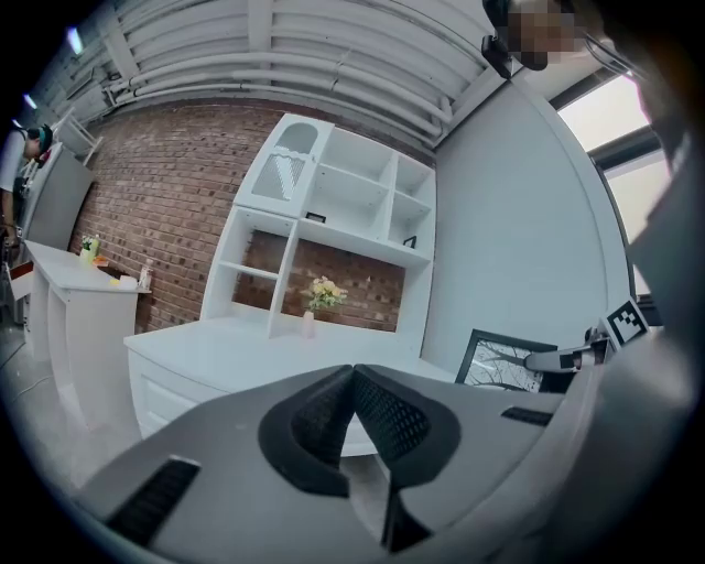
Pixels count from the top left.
### camera to the surface at 459,154 distance pls
Around 110.6 cm

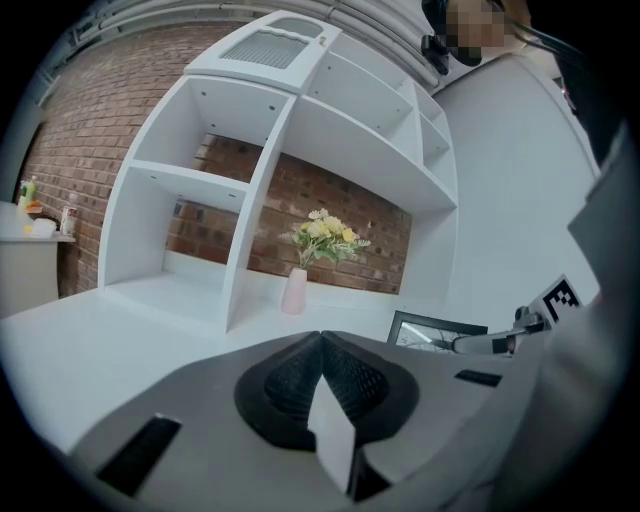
### camera to the surface at 342,117 distance pls
Around 27.9 cm

